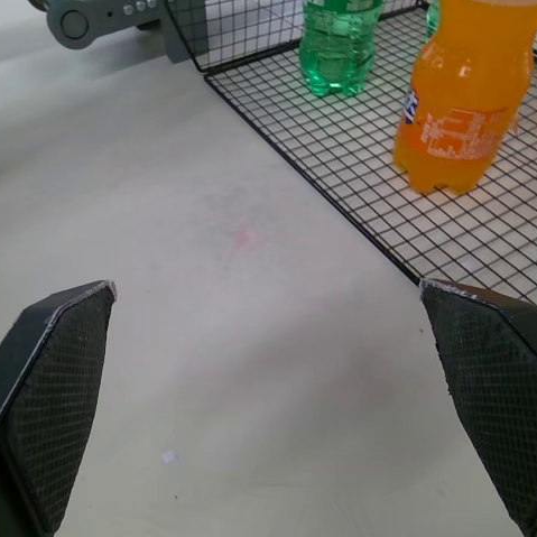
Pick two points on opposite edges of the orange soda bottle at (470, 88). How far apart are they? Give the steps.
Actual size ≈ 6.0 cm
Edge pixels: (414, 67), (518, 106)
Size in pixels = √((518 - 414)² + (106 - 67)²) = 111 px
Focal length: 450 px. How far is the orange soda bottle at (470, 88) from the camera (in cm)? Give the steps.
Depth = focal length · actual size / size in pixels = 450 · 6.0 / 111 = 24.3 cm
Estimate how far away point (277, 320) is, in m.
0.23
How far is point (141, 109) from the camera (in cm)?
37.3
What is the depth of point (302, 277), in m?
0.25
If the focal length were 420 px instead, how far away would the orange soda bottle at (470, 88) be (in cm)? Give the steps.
Depth = focal length · actual size / size in pixels = 420 · 6.0 / 111 = 22.7 cm
